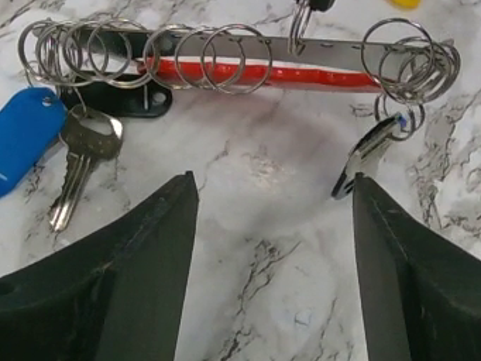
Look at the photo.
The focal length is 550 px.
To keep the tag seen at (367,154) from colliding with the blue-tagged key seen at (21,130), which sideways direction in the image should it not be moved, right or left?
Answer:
Left.
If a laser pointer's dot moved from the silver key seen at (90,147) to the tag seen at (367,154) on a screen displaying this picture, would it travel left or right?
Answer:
Right.
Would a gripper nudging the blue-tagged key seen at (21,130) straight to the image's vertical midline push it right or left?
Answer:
Right.
